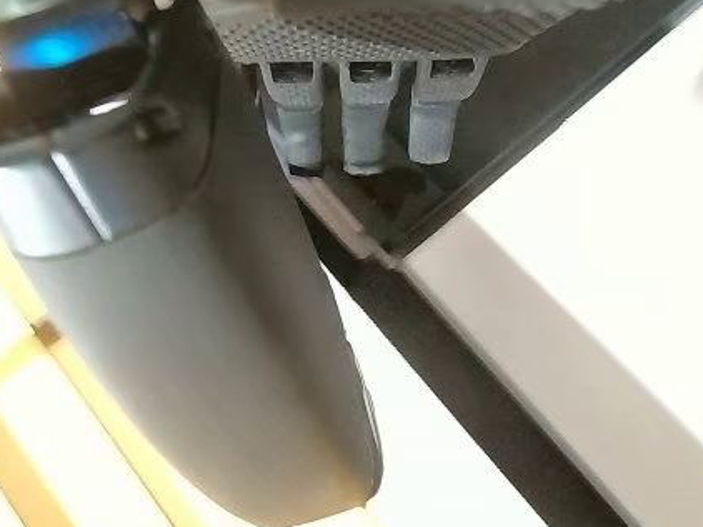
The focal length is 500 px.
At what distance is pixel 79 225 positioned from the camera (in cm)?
5.4

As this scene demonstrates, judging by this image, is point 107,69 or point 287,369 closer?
point 107,69

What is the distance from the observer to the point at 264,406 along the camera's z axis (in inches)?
3.05

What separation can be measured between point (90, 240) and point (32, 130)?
1.3 cm

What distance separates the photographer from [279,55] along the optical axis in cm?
8.6

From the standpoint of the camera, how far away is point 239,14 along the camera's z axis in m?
0.061

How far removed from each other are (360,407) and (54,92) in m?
0.072

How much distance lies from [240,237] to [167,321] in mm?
14

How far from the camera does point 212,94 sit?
0.193 feet

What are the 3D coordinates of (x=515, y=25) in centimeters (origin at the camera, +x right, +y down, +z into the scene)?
(2.2, -3.2, 7.0)

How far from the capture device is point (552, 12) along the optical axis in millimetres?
63

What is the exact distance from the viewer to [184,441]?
3.02 inches

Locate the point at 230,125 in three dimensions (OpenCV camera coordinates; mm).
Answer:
(-15, -17, 62)

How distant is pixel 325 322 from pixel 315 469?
2.8 centimetres

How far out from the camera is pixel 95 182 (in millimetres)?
52

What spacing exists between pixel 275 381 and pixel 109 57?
4.9 centimetres

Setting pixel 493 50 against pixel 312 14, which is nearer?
pixel 312 14

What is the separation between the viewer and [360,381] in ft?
0.326

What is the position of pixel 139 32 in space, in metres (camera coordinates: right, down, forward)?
(-0.022, -0.024, 0.052)
